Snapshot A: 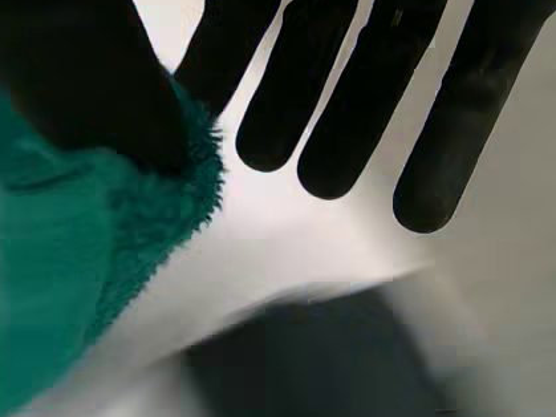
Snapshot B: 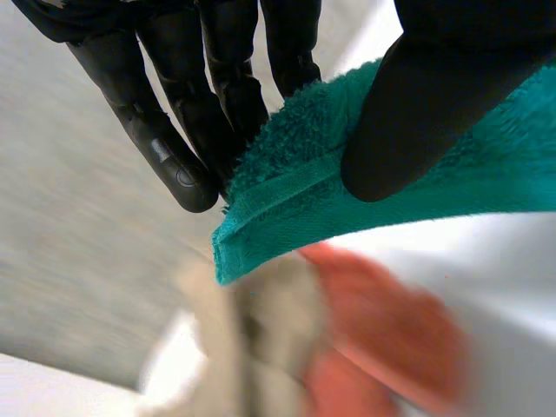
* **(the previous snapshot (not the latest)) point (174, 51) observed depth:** 15.0 in.
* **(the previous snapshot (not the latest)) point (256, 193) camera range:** 13.5 in.
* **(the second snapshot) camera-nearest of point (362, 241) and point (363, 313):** Point (363, 313).
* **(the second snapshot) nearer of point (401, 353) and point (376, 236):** Point (401, 353).
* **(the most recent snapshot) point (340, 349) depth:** 10.0 in.
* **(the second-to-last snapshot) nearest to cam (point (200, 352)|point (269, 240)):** Point (200, 352).
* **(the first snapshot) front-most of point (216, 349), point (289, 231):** Point (216, 349).
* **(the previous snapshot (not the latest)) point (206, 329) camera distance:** 10.3 in.
